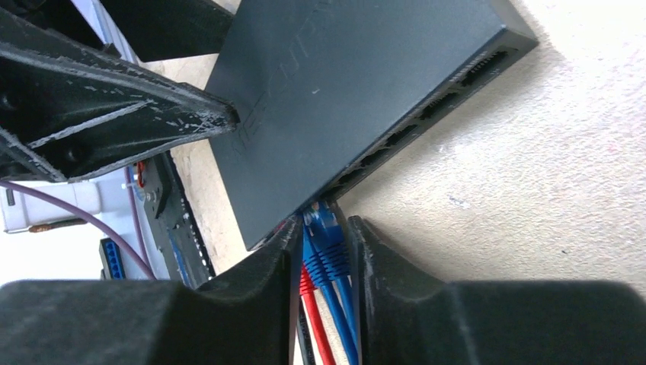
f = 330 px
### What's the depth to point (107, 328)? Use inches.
1.2 in

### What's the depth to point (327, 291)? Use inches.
5.7 in

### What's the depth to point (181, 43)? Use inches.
7.5 in

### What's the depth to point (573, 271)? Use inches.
3.6 in

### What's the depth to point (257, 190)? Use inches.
6.5 in

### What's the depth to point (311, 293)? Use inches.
6.1 in

